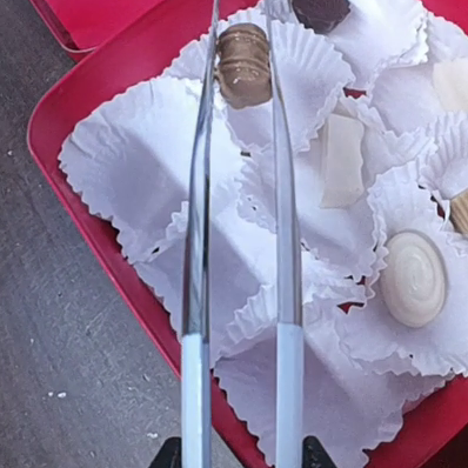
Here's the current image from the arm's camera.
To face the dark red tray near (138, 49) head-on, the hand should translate 4.4 cm to the left and 10.0 cm up.
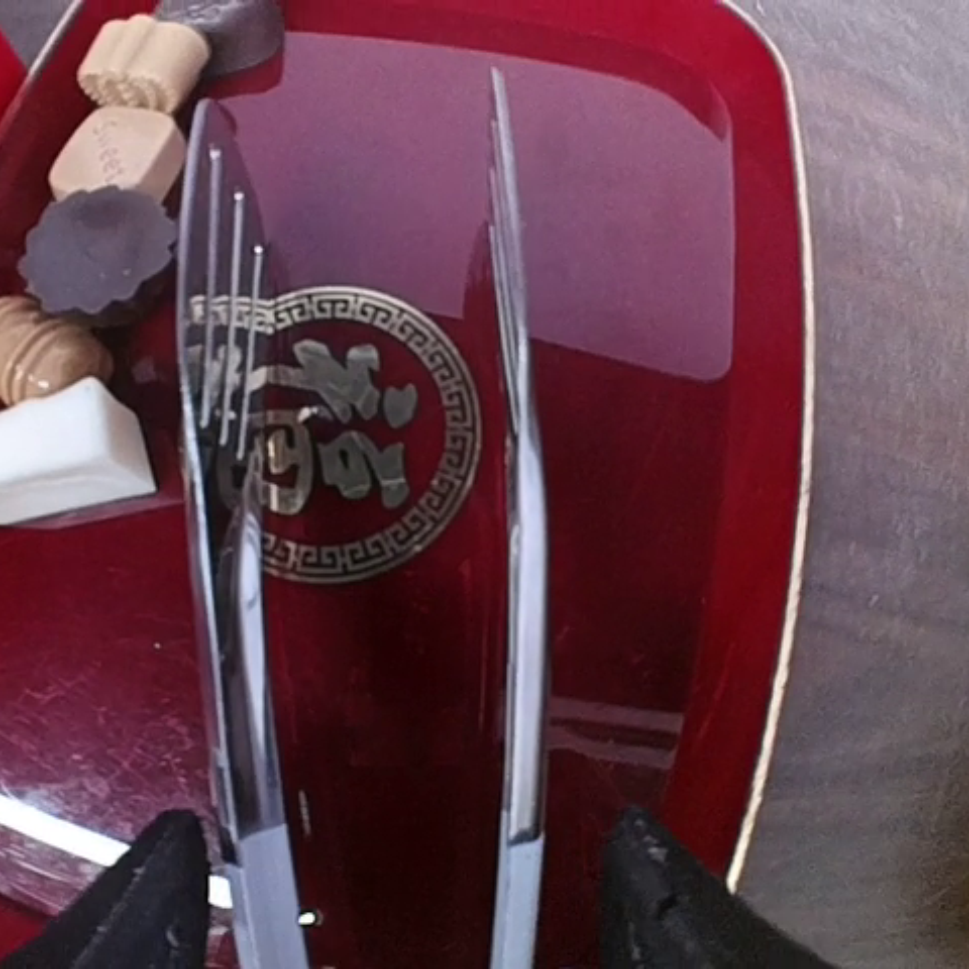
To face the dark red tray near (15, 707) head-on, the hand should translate 7.5 cm to the left and 0.1 cm up.
